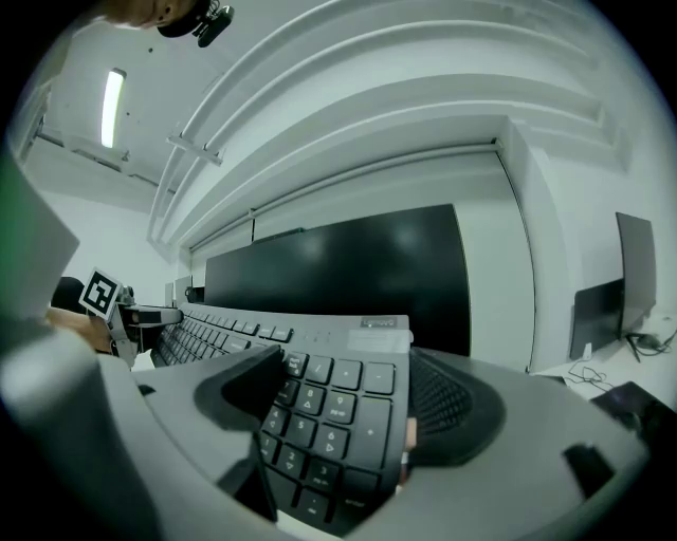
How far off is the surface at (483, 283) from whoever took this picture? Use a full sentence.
The range from the camera to the surface at (483, 283) is 58.6 cm.
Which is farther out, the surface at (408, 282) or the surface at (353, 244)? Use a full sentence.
From the camera's viewpoint, the farther of the surface at (408, 282) and the surface at (353, 244) is the surface at (353, 244).
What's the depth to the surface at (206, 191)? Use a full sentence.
The surface at (206, 191) sits 121.4 cm from the camera.
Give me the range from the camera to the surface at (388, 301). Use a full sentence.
The distance between the lens and the surface at (388, 301) is 18.5 cm.
